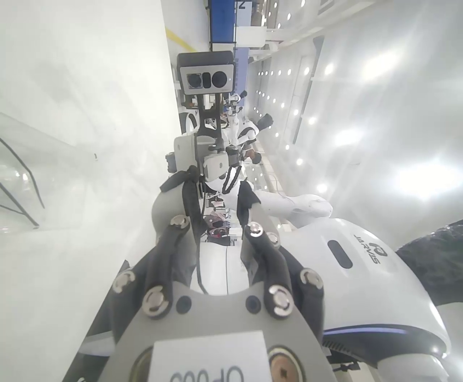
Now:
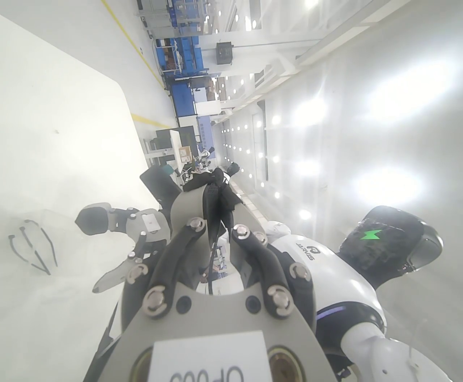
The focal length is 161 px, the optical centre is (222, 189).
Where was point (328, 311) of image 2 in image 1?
[382, 329]
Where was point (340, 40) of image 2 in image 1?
out of view
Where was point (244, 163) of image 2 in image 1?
[274, 119]
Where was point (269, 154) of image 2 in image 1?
[306, 112]
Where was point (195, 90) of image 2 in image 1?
[239, 7]
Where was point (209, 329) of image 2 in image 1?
on the gripper
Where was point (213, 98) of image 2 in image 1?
[259, 23]
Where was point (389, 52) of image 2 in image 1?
out of view
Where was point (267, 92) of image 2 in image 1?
[332, 24]
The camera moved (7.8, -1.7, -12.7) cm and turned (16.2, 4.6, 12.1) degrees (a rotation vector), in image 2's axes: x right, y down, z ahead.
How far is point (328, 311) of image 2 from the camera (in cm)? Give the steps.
Match in image 1: (382, 329)
Lens distortion: small
Corrected for the turn = (382, 329) rotated by (-16.2, -4.6, -12.1) degrees = (437, 365)
Shift in x = 437 - 328 = 109 px
Pixels from centre = 437 - 222 = 215 px
Depth = (focal length × move right - pixels from centre × move ahead) / shift = (161 × 7.8 - 215 × (-12.7)) / 109 = (1255.8 - (-2730.5)) / 109 = 3986.3 / 109 = 36.6 cm
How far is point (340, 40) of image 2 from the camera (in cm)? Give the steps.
Match in image 1: out of view, so can't triangulate
Estimated depth ≈ 318.7 cm
